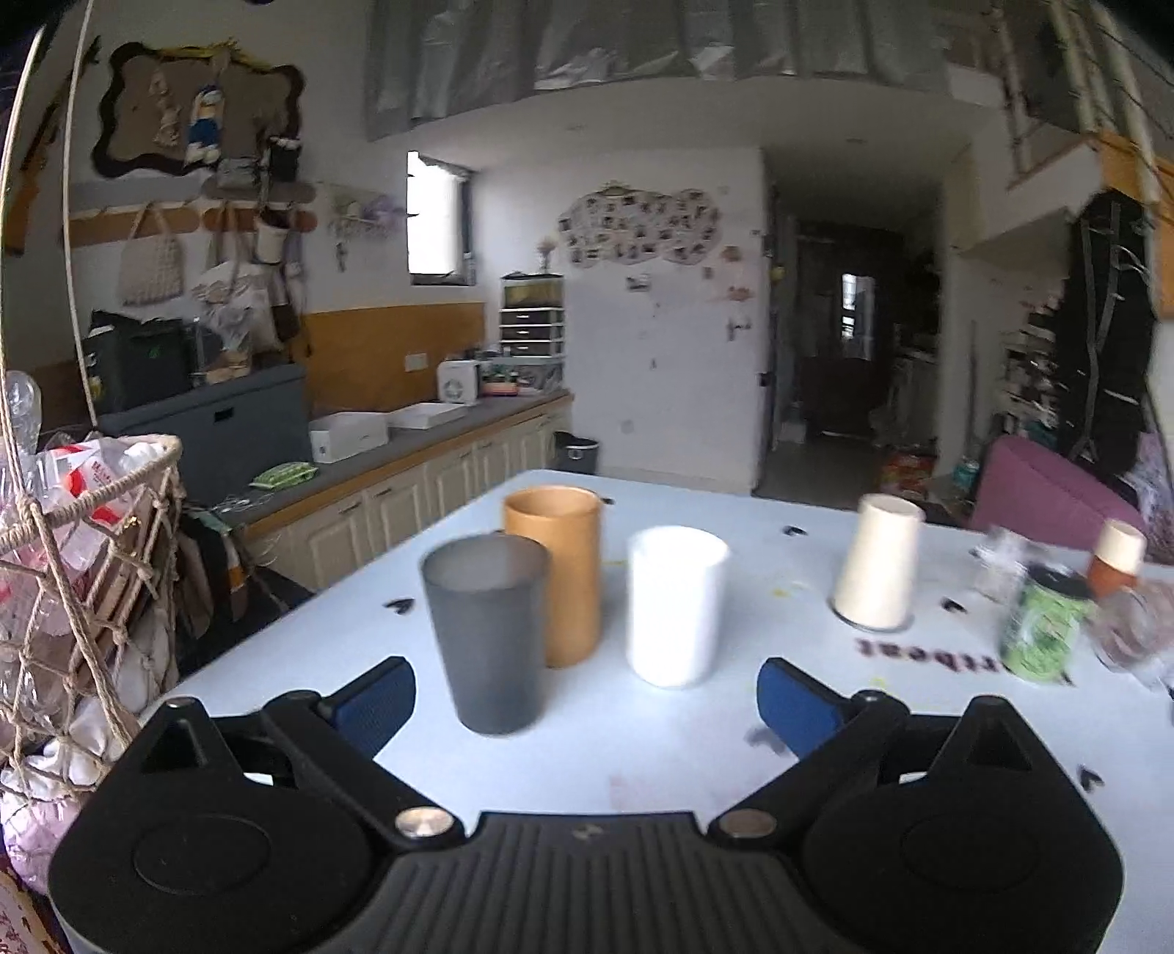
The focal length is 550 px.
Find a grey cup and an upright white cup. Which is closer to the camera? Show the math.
Grey cup: at (488, 631), depth: about 29.0 cm
Upright white cup: at (675, 602), depth: about 33.6 cm
Depths: 29.0 < 33.6
Closer: grey cup
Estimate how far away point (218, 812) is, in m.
0.052
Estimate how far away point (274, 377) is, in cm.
147.9
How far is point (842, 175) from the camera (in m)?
2.387
